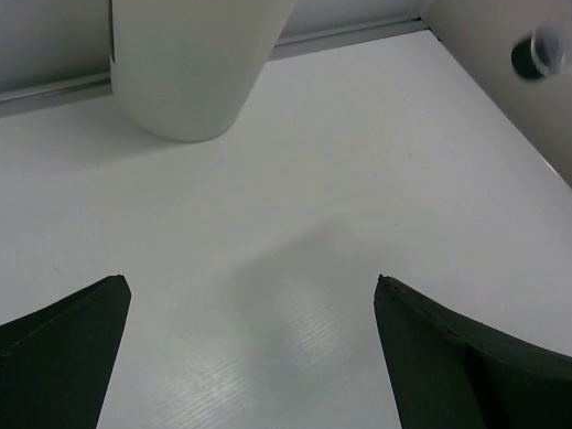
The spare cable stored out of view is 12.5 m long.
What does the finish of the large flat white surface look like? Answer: smooth and slightly shiny
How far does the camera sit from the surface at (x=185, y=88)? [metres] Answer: 0.427 meters
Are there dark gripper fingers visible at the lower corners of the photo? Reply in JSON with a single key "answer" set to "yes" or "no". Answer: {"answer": "yes"}
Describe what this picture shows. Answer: Two dark gripper fingers reach over a smooth, pale surface with a rounded white object standing near the back edge and a blurry dark-and-clear item at the upper right.
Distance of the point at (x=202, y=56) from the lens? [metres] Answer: 0.392 meters
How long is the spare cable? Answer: 12.5 m
